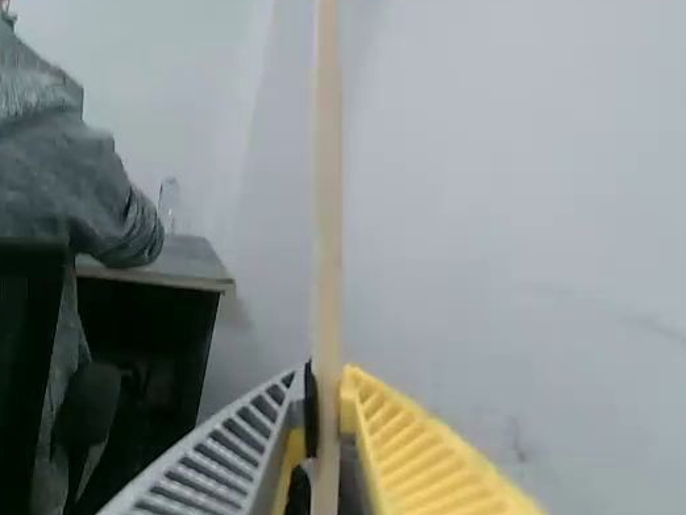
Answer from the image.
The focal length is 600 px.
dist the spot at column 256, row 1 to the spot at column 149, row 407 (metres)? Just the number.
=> 1.02
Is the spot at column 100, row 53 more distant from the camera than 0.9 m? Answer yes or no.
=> yes
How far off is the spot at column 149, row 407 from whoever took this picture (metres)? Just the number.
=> 1.45
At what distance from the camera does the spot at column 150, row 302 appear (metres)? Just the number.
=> 1.39
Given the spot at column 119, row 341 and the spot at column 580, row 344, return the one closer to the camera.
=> spot at column 580, row 344
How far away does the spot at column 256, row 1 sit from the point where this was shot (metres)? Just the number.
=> 1.48
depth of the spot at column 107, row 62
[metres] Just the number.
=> 1.45
